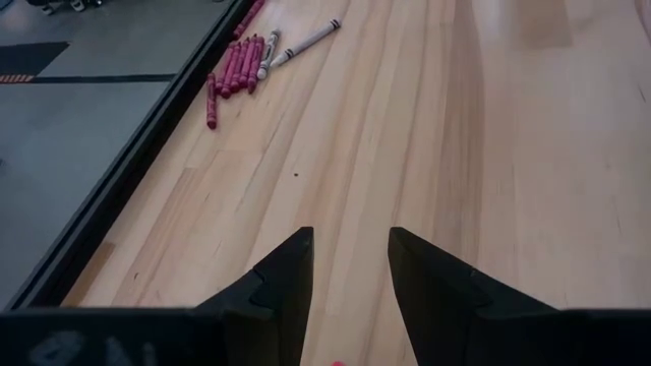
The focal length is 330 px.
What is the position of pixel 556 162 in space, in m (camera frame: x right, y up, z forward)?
(0.146, 0.015, 0.208)

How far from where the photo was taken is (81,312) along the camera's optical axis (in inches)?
1.33

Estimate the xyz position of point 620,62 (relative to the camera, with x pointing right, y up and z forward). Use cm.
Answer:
(21.6, 9.1, 24.0)

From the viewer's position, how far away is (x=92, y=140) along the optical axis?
1.81 meters

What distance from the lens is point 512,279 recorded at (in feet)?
0.58

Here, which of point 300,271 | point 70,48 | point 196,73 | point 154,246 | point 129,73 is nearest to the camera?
point 300,271

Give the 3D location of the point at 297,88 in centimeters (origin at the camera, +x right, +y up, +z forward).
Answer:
(-2.8, 9.1, 31.0)

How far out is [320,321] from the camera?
187 mm

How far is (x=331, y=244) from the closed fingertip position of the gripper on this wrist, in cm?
10.5

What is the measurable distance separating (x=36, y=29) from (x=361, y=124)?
4.11m

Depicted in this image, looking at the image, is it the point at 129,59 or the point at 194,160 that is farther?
the point at 129,59

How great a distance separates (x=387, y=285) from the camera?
0.622 feet

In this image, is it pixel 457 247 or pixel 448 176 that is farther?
pixel 448 176

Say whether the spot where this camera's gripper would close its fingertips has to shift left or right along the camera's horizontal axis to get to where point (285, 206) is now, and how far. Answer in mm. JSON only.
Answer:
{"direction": "left", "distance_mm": 40}

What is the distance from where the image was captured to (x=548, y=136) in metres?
0.22

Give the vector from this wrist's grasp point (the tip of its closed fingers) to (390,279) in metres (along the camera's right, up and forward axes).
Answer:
(0.026, -0.035, 0.082)

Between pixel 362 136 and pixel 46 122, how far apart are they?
255.9 centimetres

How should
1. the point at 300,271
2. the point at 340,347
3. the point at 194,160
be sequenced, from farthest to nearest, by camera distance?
the point at 194,160 → the point at 340,347 → the point at 300,271

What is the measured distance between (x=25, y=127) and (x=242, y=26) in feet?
8.09

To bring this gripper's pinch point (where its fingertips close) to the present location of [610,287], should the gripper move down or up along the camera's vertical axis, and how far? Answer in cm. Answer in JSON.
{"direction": "down", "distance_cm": 3.2}

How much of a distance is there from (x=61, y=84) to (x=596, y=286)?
9.901 ft

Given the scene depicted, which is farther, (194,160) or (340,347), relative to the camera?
(194,160)

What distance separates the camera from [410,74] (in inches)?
11.22

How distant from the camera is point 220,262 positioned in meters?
0.22

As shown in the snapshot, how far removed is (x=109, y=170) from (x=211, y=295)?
0.502ft

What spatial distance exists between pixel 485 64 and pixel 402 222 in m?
0.16

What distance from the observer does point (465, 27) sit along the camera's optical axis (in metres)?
0.30
